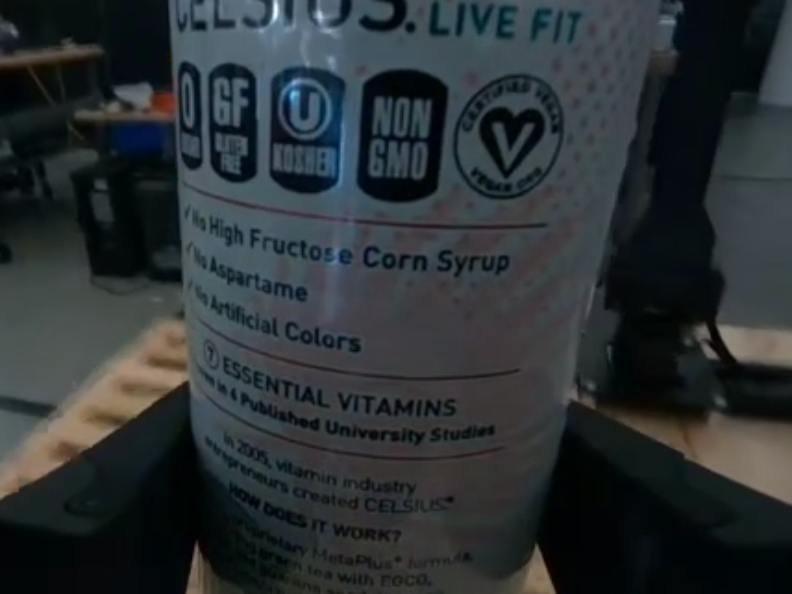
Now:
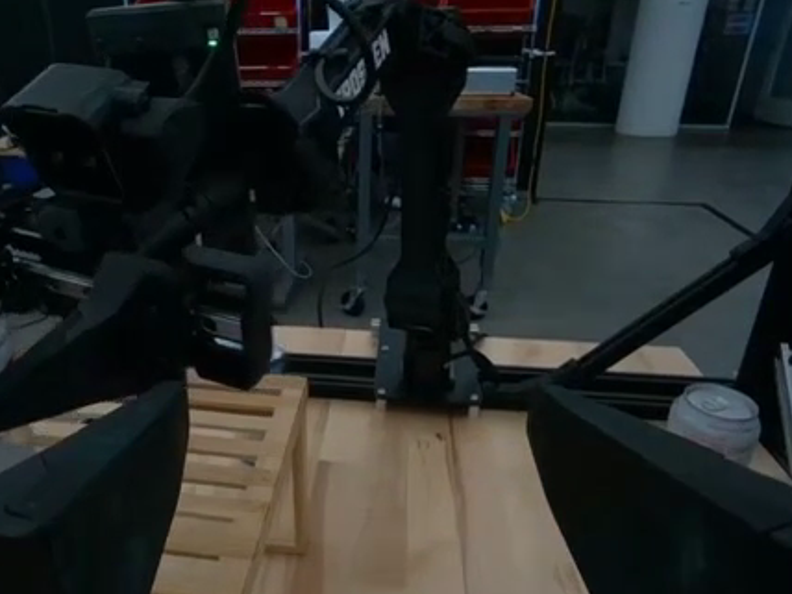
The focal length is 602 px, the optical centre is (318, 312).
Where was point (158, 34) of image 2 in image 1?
moved
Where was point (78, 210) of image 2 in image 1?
moved
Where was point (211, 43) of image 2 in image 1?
moved
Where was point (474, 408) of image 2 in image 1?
[716, 414]
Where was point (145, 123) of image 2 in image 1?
moved
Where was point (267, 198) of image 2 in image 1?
moved
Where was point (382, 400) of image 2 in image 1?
[589, 396]
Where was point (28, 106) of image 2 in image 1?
moved
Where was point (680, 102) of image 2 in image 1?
out of view
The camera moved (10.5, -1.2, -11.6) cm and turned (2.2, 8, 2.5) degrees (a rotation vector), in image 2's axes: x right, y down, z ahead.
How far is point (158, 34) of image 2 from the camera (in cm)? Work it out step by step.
Match in image 1: it moved, so can't triangulate
Depth by eye ≈ 26.8 cm
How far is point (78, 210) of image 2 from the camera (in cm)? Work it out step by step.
Match in image 1: it moved, so can't triangulate
Depth by eye ≈ 25.4 cm
